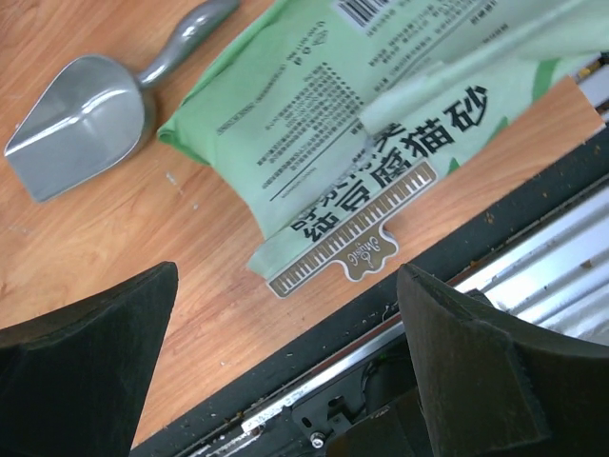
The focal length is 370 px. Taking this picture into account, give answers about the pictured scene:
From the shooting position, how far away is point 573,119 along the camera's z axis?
0.270 m

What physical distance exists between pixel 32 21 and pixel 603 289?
52.1 cm

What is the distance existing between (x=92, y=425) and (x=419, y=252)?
26.0cm

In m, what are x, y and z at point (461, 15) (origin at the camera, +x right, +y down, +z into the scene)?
(0.093, -0.123, 0.214)

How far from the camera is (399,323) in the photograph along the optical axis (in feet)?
1.040

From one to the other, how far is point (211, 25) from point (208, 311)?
0.765 feet

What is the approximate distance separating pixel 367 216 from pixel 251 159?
0.092 m

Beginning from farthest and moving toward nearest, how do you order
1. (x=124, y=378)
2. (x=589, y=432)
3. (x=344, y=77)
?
1. (x=344, y=77)
2. (x=124, y=378)
3. (x=589, y=432)

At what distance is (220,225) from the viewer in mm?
322

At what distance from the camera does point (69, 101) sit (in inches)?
11.30

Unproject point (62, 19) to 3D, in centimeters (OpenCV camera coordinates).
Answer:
(-20.3, -17.5, 31.1)

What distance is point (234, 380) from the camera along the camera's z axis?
1.178ft

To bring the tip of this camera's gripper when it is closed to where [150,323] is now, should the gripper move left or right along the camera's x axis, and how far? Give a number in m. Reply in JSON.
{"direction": "left", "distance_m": 0.045}

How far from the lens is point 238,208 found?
1.041ft

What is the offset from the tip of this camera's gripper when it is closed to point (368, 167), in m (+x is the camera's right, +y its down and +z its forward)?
(0.051, -0.058, 0.095)

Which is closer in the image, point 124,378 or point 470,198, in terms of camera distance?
point 124,378

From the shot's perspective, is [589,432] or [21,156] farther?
[21,156]

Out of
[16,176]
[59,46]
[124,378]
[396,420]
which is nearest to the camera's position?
[124,378]

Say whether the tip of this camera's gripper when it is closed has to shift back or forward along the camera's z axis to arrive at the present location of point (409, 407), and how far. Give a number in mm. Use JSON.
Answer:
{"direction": "forward", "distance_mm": 52}

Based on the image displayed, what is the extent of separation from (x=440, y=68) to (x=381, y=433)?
0.628 feet

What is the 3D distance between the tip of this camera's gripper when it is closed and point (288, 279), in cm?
13.6

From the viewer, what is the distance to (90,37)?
1.019 ft

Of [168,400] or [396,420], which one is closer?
[396,420]

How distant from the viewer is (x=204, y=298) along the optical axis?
33.5cm

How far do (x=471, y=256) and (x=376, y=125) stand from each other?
0.598ft

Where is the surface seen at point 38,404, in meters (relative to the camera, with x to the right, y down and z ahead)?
(-0.051, 0.035, 0.072)

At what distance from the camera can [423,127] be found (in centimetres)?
23.6
